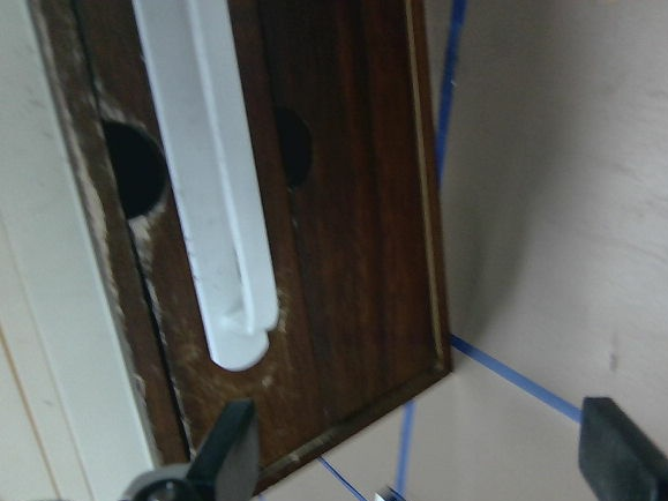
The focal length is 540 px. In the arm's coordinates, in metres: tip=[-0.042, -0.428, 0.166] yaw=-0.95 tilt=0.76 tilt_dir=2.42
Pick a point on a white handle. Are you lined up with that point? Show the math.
White handle: at (186, 35)
Spot straight below the gripper: (636, 259)
Gap right in the image ≈ -0.135 m
Gap up in the image ≈ 0.109 m
Image right, in the arm's axes = (cos(yaw), sin(yaw)) = (cos(-0.95), sin(-0.95)) = (0.582, -0.813)
Image up, in the arm's axes = (-sin(yaw), cos(yaw)) = (0.813, 0.582)
Move = gap right × image right + gap up × image up = -0.135 × (0.582, -0.813) + 0.109 × (0.813, 0.582) = (0.010, 0.173) m
New position = tip + move = (-0.042, -0.428) + (0.010, 0.173) = (-0.032, -0.255) m
Distance to move = √(0.010² + 0.173²) = 0.173 m
Lined up (within 0.02 m)? 0.173 ≥ 0.02, so no
